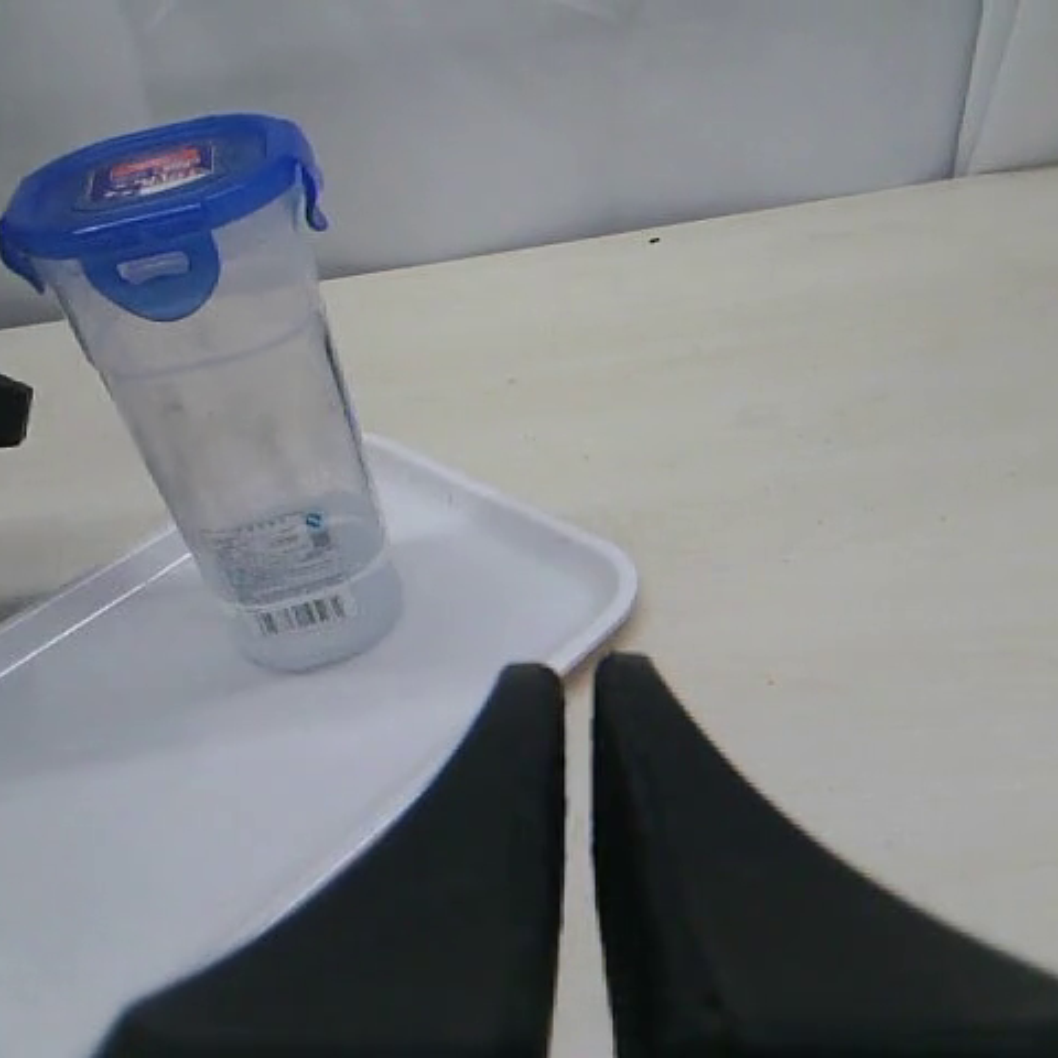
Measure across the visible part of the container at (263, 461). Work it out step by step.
Real size ≈ 14.8 cm
Edges: (144, 131), (232, 605)
Size in pixels = √((232 - 144)² + (605 - 131)²) = 482 px
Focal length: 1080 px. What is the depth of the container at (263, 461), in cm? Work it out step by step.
Depth = focal length · real size / size in pixels = 1080 · 14.8 / 482 = 33.2 cm
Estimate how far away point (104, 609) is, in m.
0.44
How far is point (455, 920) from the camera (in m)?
0.07
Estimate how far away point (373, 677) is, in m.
0.38
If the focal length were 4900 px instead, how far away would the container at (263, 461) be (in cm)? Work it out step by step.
Depth = focal length · real size / size in pixels = 4900 · 14.8 / 482 = 150.5 cm
